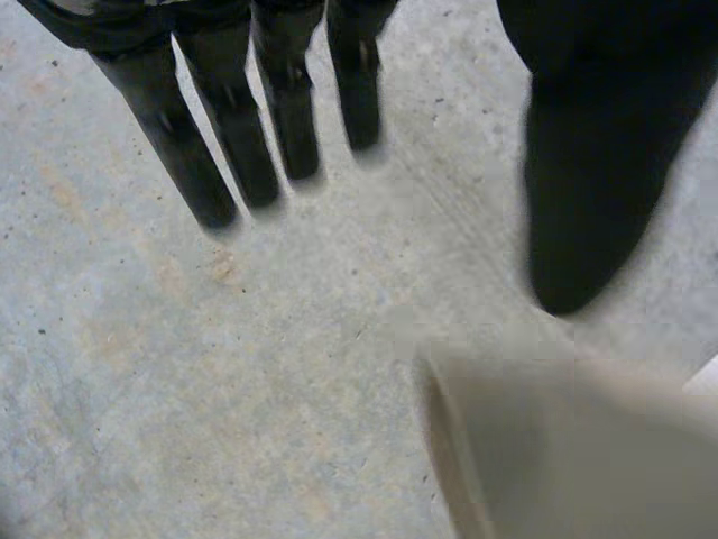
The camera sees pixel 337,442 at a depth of 45.7 centimetres.
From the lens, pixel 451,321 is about 48.5 centimetres away.
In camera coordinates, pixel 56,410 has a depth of 45.4 centimetres.
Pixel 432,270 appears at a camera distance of 49.5 centimetres.
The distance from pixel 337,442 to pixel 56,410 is 29.4 centimetres.
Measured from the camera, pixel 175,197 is 50.1 centimetres away.
